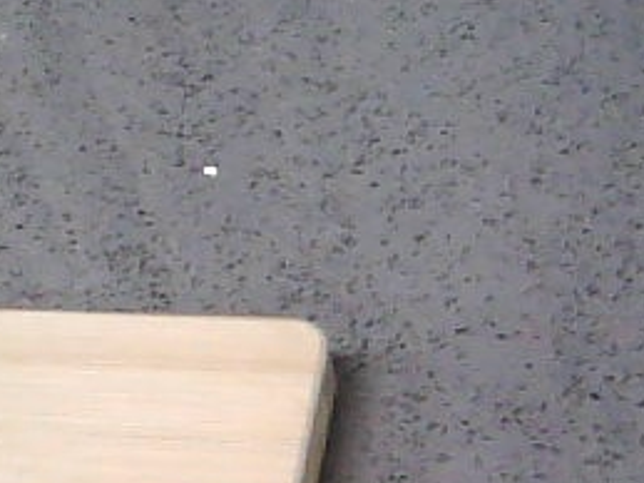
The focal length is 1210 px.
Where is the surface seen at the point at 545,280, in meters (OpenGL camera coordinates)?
(0.057, -0.010, -0.311)

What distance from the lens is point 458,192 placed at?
0.339m

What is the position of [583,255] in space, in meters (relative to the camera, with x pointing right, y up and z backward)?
(0.068, -0.004, -0.315)

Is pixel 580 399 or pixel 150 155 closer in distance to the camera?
pixel 580 399

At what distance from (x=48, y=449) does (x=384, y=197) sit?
0.123 metres

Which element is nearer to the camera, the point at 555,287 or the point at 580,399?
the point at 580,399

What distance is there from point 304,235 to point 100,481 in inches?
4.03

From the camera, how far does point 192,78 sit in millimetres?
394

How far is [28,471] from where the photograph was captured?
0.858 feet

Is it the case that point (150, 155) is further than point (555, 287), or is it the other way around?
point (150, 155)

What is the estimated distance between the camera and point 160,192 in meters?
0.354

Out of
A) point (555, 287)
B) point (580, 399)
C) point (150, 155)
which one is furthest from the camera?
point (150, 155)

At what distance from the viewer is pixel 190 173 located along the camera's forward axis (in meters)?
0.359

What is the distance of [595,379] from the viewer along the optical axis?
0.285 meters

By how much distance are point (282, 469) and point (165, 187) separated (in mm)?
126

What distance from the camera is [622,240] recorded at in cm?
31.8

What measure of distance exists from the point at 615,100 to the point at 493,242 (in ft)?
0.227

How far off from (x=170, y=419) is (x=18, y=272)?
9.0 cm

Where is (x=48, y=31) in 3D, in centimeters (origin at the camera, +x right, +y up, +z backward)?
(-9.3, 7.1, -42.5)

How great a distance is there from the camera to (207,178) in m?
0.357

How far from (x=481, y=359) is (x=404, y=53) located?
13.2 centimetres

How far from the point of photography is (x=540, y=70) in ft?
1.234

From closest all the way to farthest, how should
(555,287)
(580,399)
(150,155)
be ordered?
(580,399) → (555,287) → (150,155)
